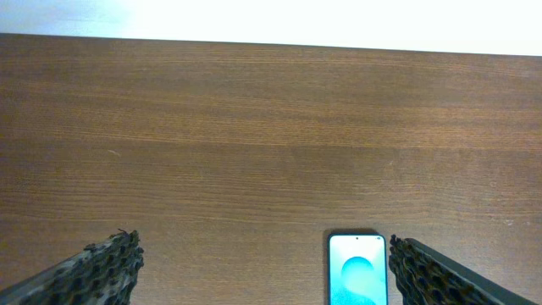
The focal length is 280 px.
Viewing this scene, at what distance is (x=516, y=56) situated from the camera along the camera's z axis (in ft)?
1.381

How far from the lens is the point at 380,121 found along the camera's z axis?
39.3 cm

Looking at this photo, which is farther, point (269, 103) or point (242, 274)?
point (269, 103)

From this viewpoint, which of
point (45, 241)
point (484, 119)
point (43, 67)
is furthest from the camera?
point (484, 119)

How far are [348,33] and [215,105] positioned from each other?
21.3 cm

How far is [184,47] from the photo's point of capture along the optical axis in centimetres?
39.3

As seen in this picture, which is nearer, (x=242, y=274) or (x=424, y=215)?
(x=242, y=274)

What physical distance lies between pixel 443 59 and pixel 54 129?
56.5cm

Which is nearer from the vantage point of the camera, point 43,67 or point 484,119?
point 43,67

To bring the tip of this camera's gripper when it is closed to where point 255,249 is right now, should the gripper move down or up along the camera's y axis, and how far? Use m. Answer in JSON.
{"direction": "down", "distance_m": 0.092}

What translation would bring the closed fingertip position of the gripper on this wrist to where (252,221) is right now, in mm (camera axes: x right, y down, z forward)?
(-24, 56, 268)

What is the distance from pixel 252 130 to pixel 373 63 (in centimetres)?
20.5

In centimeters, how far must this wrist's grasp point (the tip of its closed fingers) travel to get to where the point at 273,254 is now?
28.0

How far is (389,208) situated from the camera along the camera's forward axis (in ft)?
1.231

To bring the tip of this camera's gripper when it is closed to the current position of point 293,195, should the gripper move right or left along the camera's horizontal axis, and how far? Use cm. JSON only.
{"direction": "right", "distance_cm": 3.0}

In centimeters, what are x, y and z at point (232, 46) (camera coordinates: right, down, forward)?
(-5.7, -15.5, 39.8)

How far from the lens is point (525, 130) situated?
0.404 meters

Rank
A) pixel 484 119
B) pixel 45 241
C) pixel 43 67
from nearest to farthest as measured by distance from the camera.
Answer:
1. pixel 45 241
2. pixel 43 67
3. pixel 484 119

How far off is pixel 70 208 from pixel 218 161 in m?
0.199

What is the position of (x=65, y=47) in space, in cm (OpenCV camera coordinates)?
(-29.0, -15.0, 38.4)

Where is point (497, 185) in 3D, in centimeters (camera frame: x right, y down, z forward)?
(32.3, 4.6, 38.9)

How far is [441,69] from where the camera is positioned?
410 millimetres

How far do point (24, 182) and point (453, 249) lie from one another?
1.896 feet

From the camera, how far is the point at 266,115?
0.385m

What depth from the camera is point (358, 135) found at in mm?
388

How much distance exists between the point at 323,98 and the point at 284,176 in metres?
0.124

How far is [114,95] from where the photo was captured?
37.8cm
